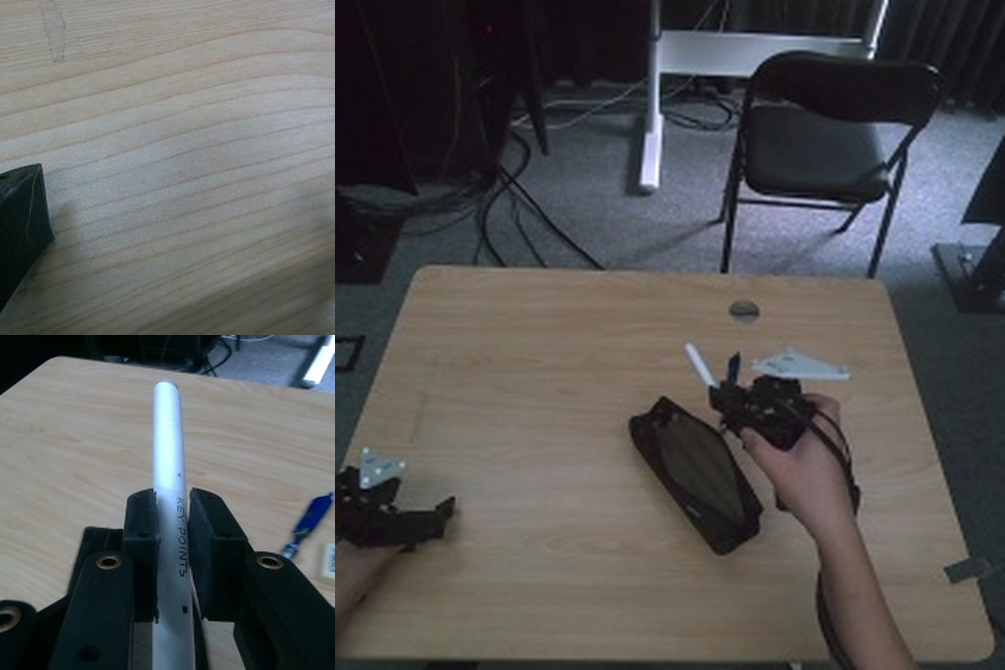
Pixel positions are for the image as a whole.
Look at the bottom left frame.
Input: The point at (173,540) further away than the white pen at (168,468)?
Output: No
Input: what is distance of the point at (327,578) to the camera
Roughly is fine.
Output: Around 24 centimeters
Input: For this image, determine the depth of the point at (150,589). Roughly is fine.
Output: Around 8 centimeters
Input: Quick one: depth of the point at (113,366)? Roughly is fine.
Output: Around 53 centimeters
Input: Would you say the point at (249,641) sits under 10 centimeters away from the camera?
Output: Yes
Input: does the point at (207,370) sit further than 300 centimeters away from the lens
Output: No
